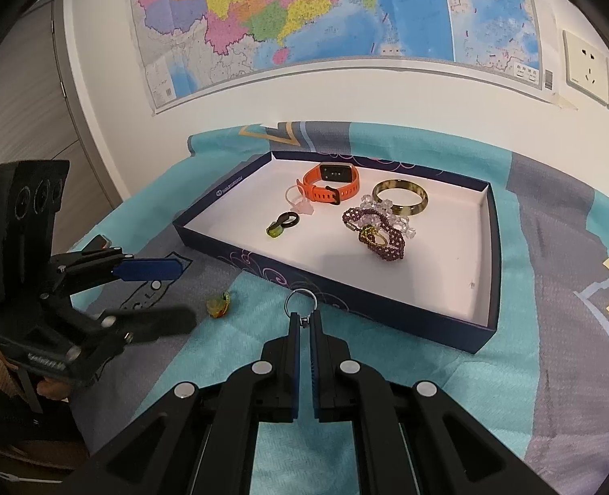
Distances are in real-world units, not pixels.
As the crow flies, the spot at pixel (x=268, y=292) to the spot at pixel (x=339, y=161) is 196 mm.
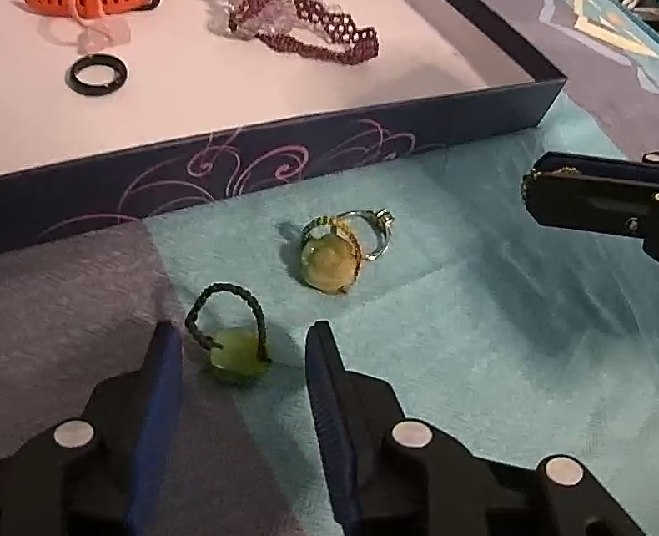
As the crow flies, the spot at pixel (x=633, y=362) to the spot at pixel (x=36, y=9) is 291 mm.
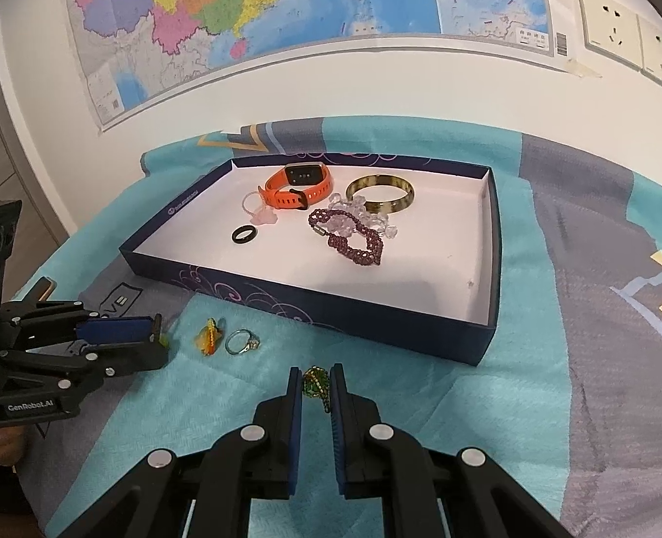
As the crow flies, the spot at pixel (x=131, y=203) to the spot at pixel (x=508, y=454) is 554 mm.
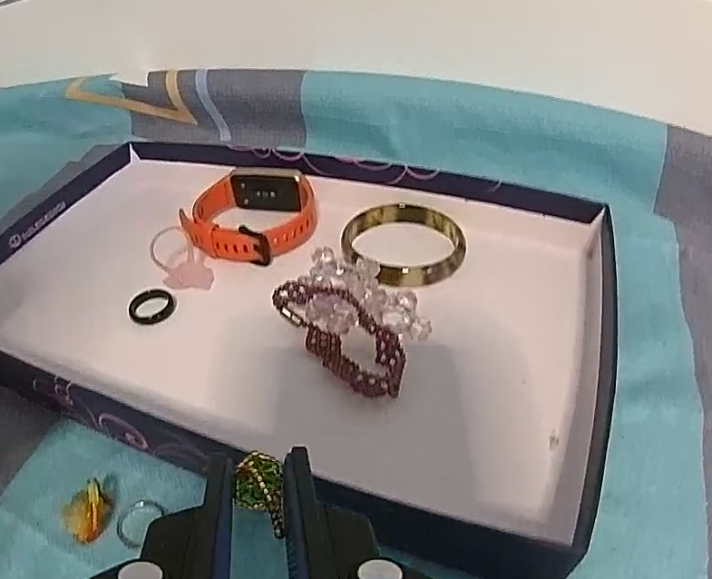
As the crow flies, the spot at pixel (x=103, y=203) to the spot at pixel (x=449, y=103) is 237 mm.
